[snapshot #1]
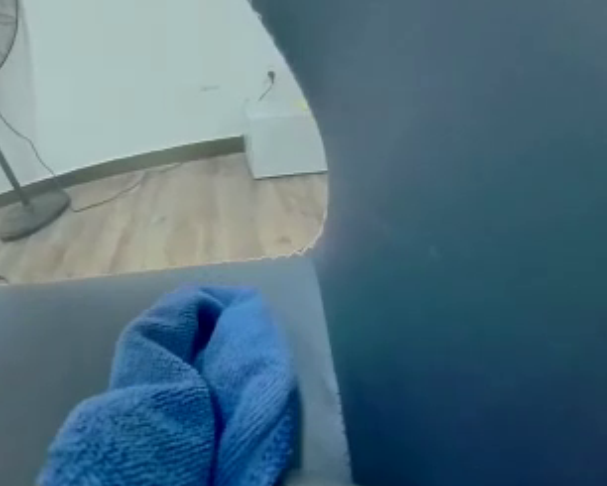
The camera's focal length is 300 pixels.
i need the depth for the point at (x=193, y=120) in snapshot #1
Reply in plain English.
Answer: The point at (x=193, y=120) in snapshot #1 is at a depth of 55.1 in.
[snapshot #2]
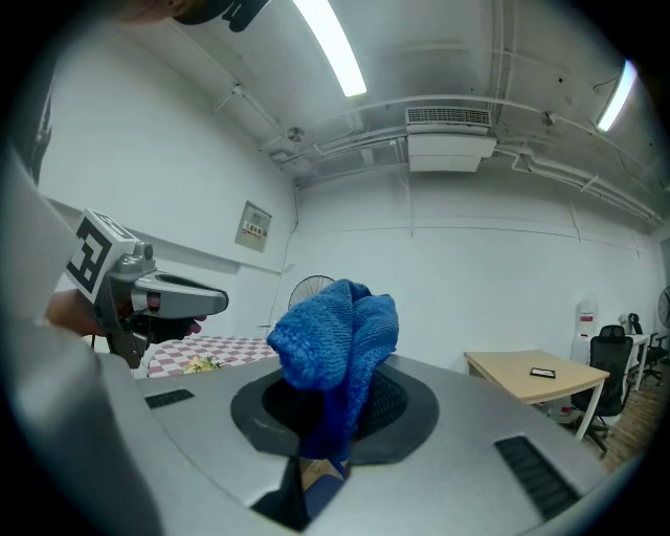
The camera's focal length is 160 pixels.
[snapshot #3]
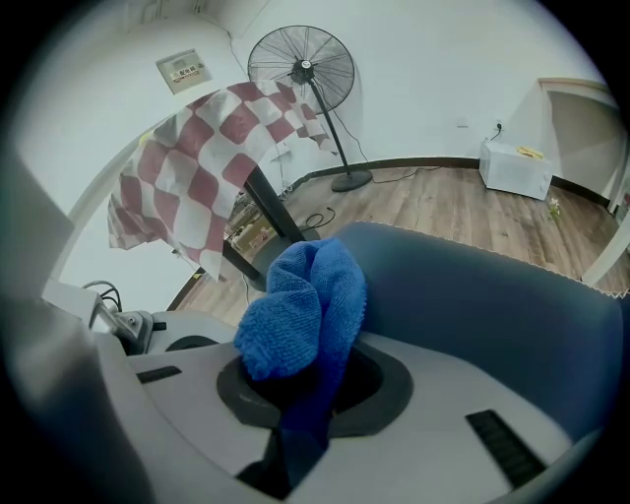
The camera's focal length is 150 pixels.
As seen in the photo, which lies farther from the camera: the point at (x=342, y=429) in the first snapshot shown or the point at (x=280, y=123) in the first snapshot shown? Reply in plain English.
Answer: From the camera's viewpoint, the farther of the point at (x=342, y=429) in the first snapshot shown and the point at (x=280, y=123) in the first snapshot shown is the point at (x=280, y=123) in the first snapshot shown.
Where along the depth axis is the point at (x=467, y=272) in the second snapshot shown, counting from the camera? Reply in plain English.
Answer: The camera is separated from the point at (x=467, y=272) in the second snapshot shown by 57.2 in.
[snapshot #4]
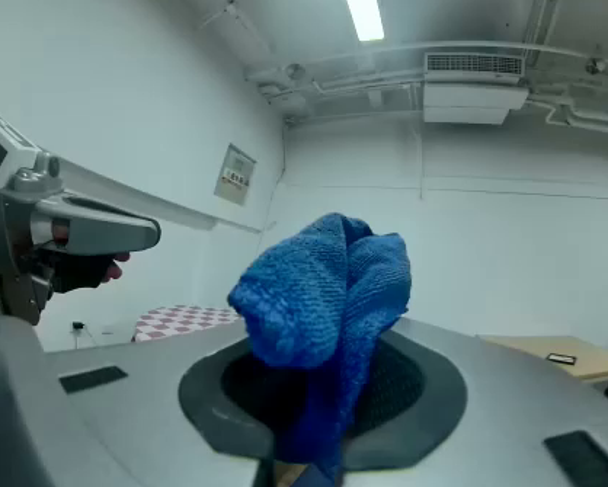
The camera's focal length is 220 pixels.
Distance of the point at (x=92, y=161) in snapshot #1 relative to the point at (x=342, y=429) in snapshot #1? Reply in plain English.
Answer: The point at (x=342, y=429) in snapshot #1 and the point at (x=92, y=161) in snapshot #1 sit about 68.2 in from each other.
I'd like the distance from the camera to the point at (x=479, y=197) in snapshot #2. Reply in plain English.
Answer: The point at (x=479, y=197) in snapshot #2 appears at a camera distance of 58.9 in.
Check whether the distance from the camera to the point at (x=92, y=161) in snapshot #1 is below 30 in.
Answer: No.
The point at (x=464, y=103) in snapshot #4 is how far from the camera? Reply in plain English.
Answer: In camera coordinates, the point at (x=464, y=103) in snapshot #4 has a depth of 56.7 in.
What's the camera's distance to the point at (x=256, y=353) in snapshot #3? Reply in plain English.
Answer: As far as I can tell, the point at (x=256, y=353) in snapshot #3 is 2.4 in from the camera.
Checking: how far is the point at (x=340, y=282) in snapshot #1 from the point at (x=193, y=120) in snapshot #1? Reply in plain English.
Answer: As the crow flies, the point at (x=340, y=282) in snapshot #1 to the point at (x=193, y=120) in snapshot #1 is 58.4 in.
